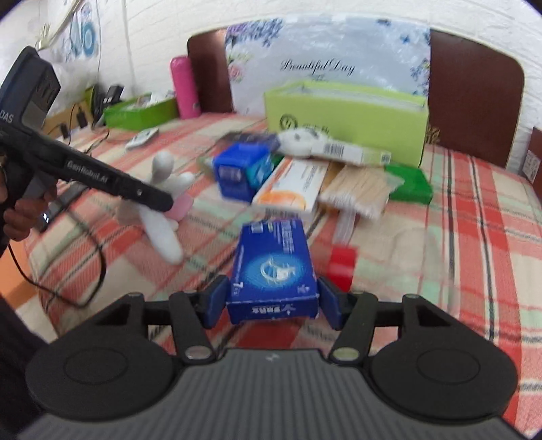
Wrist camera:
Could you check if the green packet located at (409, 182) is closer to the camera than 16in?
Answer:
yes
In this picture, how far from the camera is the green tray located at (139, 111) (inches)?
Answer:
That's 22.7in.
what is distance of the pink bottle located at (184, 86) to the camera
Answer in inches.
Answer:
About 24.0in.
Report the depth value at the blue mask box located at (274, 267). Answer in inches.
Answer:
Its depth is about 5.3in.
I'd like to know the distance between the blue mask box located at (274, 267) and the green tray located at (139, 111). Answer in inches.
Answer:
Somewhere around 25.9in.
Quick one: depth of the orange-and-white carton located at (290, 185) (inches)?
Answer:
It's about 11.4in away.
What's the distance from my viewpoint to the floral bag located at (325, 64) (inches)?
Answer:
I'd estimate 17.8in.
